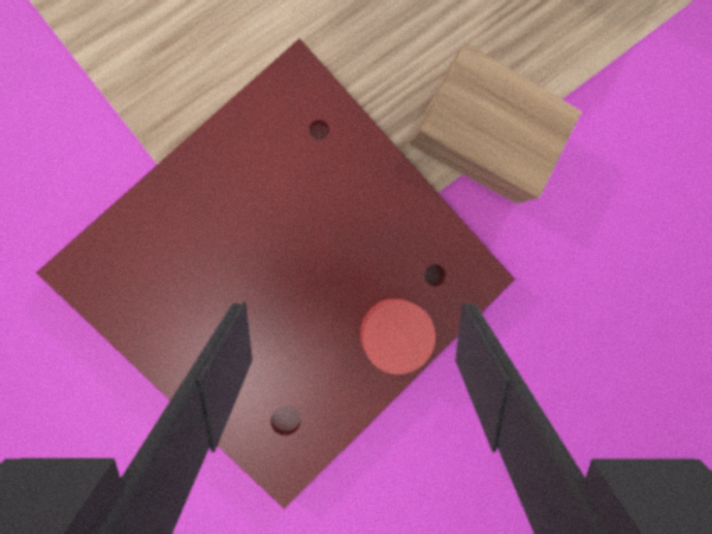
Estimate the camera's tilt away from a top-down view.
6 degrees

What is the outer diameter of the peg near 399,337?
1 inch

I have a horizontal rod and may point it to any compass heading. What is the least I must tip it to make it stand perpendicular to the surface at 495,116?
90 degrees

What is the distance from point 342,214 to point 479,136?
2 inches

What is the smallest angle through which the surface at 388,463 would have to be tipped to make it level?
0 degrees

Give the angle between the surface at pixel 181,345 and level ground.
0 degrees

